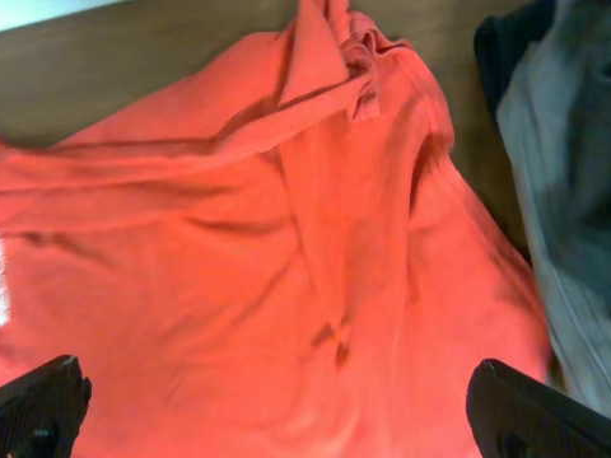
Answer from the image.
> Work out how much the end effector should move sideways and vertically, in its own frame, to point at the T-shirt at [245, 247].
27 mm left, 86 mm down.
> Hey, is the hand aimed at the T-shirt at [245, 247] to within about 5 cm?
No
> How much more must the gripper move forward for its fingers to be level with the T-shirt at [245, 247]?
About 233 mm.
